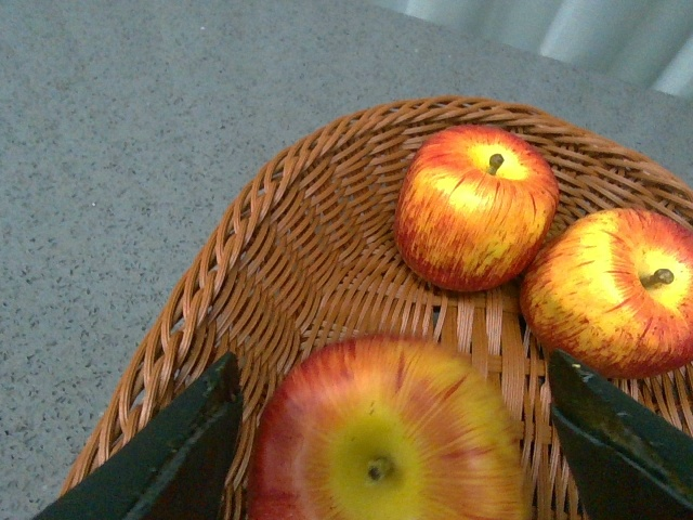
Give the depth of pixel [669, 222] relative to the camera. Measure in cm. 17.7 cm.
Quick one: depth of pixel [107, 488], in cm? That's 6.1 cm.
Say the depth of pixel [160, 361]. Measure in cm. It's 13.6 cm away.
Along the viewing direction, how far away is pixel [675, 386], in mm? Maybe 193 mm.
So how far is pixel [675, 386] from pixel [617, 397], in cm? About 15.1 cm apart.
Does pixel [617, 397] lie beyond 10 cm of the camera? Nope.
